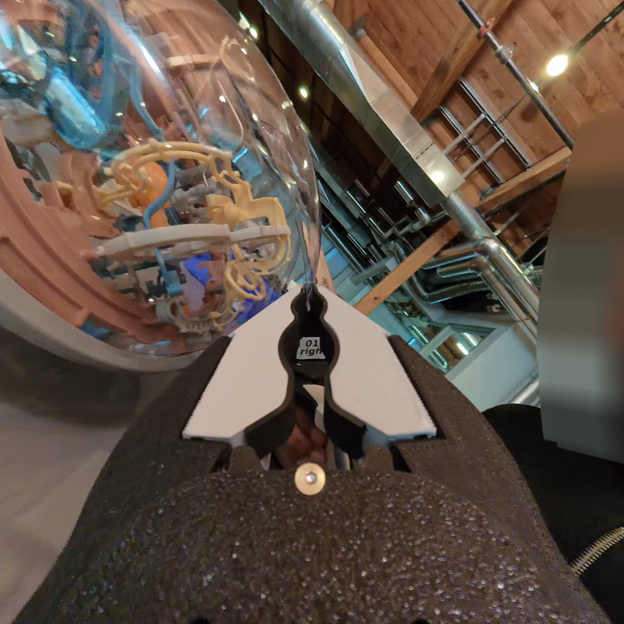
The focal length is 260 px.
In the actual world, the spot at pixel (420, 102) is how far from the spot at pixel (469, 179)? Looks like 106.4 cm.
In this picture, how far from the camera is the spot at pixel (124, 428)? 15.4 cm or so.
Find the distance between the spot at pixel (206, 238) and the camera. Approximately 11.5 cm.
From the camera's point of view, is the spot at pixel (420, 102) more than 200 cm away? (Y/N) Y
